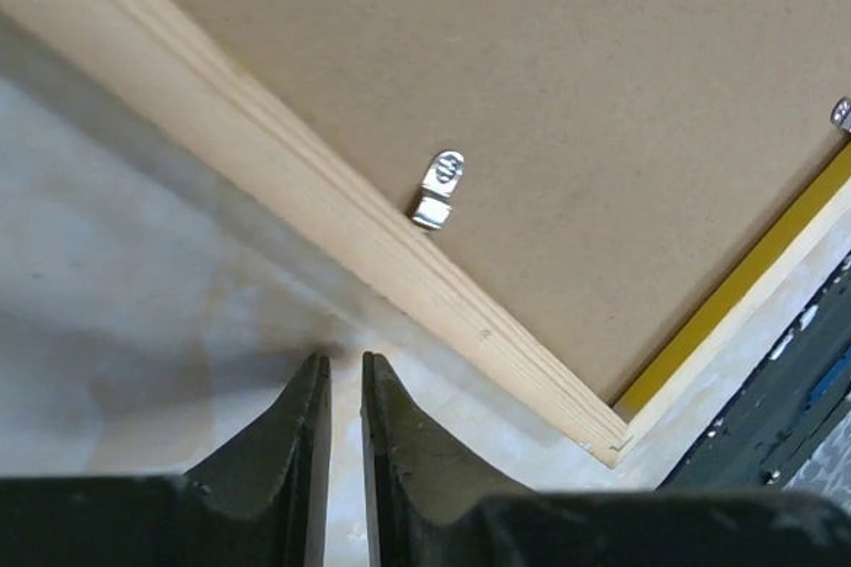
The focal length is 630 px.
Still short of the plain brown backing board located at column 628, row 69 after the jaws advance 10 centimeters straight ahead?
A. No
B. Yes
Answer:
A.
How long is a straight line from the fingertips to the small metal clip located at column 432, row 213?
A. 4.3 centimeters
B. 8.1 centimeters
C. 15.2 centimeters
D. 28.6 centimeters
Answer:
A.
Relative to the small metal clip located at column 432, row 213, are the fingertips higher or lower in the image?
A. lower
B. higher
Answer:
A.
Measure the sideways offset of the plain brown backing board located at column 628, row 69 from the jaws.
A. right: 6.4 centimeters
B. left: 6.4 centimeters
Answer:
A.
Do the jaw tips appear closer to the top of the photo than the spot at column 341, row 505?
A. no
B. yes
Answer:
B.
